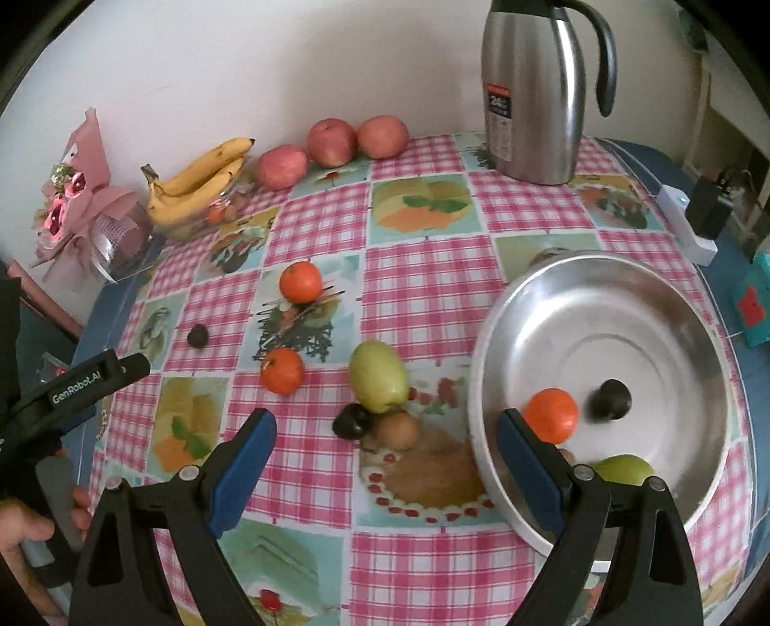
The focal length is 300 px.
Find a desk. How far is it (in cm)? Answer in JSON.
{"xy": [433, 553], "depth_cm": 15.0}
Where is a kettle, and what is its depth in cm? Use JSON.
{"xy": [529, 97], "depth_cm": 20.6}
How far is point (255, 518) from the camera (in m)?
0.18
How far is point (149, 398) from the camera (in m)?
0.27
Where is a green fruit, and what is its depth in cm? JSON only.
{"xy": [378, 384], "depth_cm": 18.3}
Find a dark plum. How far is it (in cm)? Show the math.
Location: (351, 422)
Opposite edges: (338, 413), (367, 433)
Apparent size = √((367 − 338)² + (433 − 413)²) = 35 px
Actual size ≈ 2.4 cm
Depth = focal length × actual size / apparent size = 300 × 2.4 / 35 = 20.6 cm
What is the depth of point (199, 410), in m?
0.24
